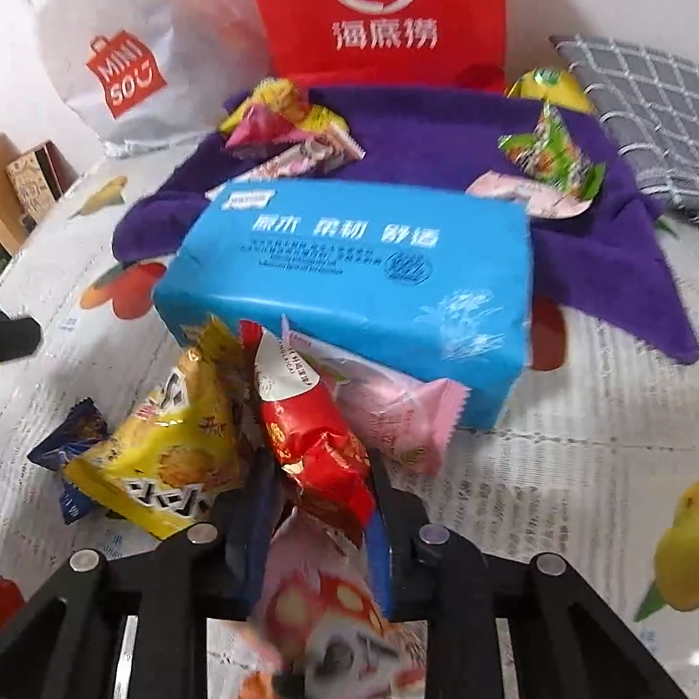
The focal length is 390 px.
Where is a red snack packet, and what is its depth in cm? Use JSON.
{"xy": [315, 446], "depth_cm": 10.4}
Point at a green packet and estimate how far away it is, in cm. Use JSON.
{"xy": [547, 154], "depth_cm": 20.5}
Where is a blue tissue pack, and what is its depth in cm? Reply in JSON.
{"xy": [417, 280], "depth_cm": 13.1}
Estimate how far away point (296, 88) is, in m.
0.266
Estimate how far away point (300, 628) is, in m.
0.081
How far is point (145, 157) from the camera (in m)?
0.385
